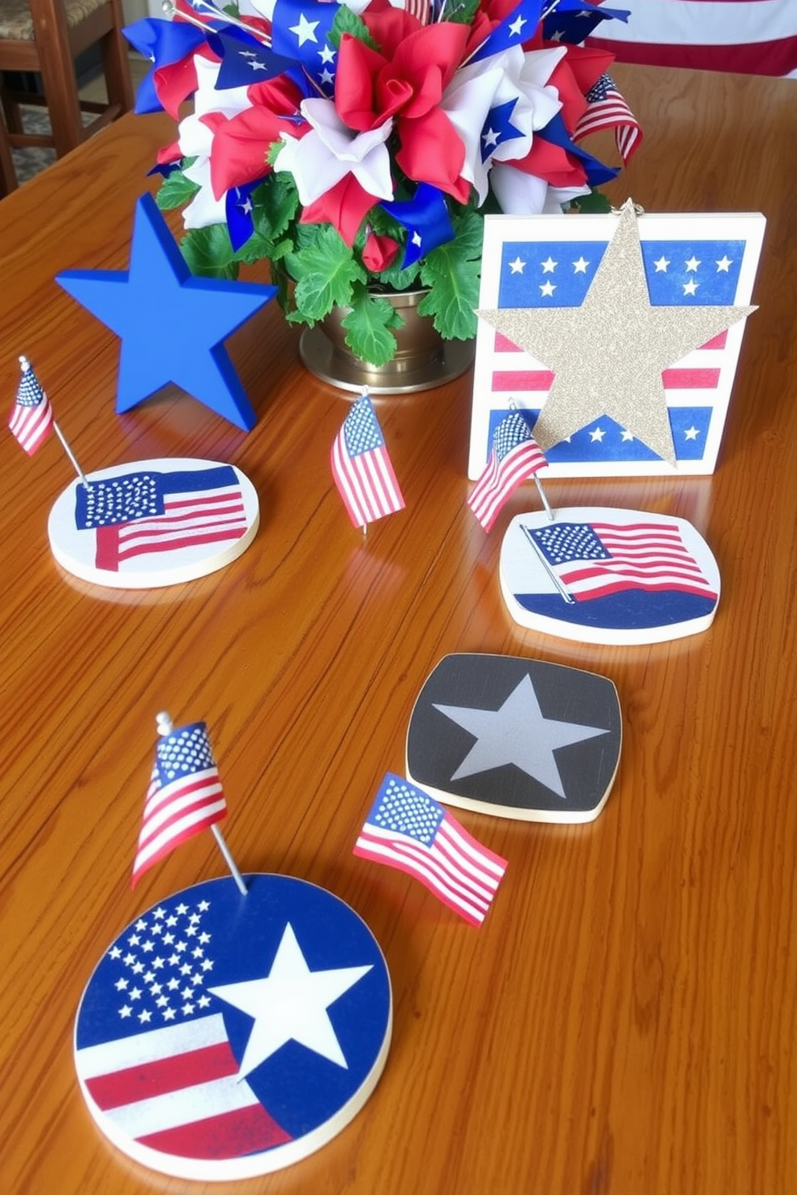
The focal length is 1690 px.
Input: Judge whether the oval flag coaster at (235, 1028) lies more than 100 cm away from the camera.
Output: No.
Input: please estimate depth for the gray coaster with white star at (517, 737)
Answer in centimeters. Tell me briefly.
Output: 69.3 cm or so.
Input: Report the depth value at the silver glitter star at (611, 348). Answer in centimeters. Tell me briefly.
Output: Roughly 79.6 cm from the viewpoint.
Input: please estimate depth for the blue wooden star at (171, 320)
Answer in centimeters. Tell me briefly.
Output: I'd say 84.4 cm.
